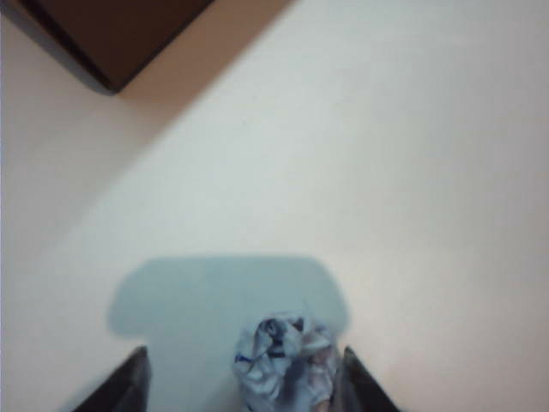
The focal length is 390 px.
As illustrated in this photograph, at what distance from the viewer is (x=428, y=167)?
0.483ft

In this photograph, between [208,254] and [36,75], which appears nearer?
[208,254]

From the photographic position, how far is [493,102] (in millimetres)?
152

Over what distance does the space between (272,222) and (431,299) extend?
6.2cm

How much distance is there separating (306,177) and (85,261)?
3.59 inches

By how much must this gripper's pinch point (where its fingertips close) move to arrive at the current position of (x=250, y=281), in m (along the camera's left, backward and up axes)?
(0.002, -0.048, 0.011)

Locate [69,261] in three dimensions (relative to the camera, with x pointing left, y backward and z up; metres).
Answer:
(0.082, -0.151, -0.021)

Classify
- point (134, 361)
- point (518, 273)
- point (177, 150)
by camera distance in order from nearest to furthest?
point (134, 361) → point (518, 273) → point (177, 150)

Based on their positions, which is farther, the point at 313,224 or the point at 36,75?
the point at 36,75

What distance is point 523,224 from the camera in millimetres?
139

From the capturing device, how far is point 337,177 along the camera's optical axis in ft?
0.491

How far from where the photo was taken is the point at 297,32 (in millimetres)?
169

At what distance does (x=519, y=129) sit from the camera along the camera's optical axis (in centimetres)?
14.8

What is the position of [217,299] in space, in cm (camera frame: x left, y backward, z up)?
(2.3, -14.2, -3.4)

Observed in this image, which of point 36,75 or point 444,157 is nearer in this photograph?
point 444,157

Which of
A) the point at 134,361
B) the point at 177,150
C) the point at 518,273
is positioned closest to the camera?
the point at 134,361

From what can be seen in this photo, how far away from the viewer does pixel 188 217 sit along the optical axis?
151 mm

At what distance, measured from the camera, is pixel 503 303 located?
0.132m

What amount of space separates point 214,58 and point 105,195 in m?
0.073

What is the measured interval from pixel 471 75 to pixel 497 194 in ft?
0.162

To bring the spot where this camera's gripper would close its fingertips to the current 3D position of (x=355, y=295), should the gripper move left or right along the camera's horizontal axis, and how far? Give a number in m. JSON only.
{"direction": "right", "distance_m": 0.035}

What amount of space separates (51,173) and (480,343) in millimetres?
175

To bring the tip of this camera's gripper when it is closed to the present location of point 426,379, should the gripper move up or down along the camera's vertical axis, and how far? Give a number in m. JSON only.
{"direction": "down", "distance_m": 0.019}

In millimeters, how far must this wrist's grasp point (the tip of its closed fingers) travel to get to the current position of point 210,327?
48

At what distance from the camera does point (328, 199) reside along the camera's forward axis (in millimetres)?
148

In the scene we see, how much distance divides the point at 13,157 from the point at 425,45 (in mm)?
179

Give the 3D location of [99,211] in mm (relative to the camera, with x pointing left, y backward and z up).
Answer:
(73, -156, -2)
